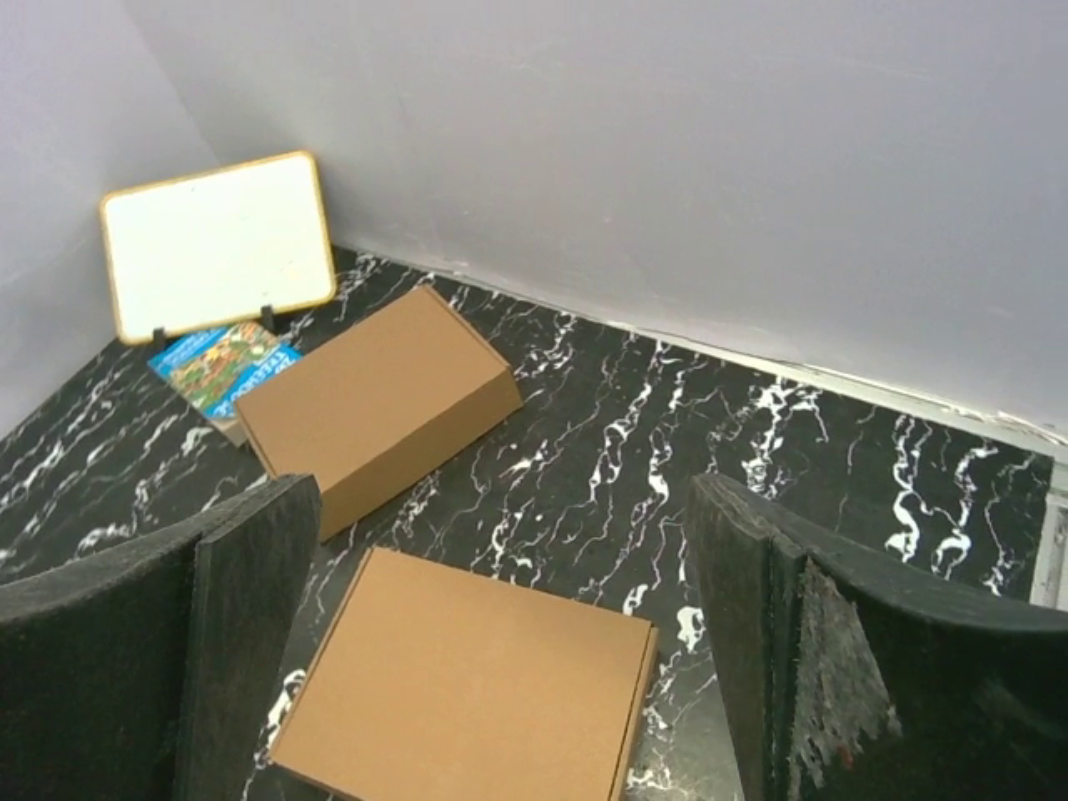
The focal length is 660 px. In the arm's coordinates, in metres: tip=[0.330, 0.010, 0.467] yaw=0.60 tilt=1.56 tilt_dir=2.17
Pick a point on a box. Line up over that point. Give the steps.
Box: pixel (458, 685)
Where the gripper would land: (608, 777)
Gap right in the image ≈ -0.111 m
Gap up in the image ≈ 0.068 m
Image right, in the arm's axes = (cos(yaw), sin(yaw)) = (cos(0.60), sin(0.60)) = (0.825, 0.565)
Image up, in the arm's axes = (-sin(yaw), cos(yaw)) = (-0.565, 0.825)
Move = gap right × image right + gap up × image up = -0.111 × (0.825, 0.565) + 0.068 × (-0.565, 0.825) = (-0.130, -0.007) m
Target = tip + move = (0.330, 0.010) + (-0.130, -0.007) = (0.200, 0.003) m
Length of the move = √((-0.130)² + (-0.007)²) = 0.130 m
Lined up before moving (within 0.02 m)? 0.130 ≥ 0.02, so no
